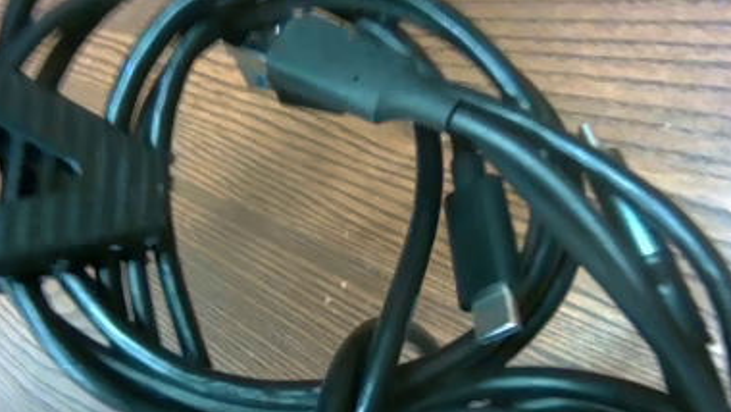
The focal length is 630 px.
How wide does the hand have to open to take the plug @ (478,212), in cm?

1.1 cm, roughly.

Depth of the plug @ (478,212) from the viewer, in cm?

I'd say 10.6 cm.

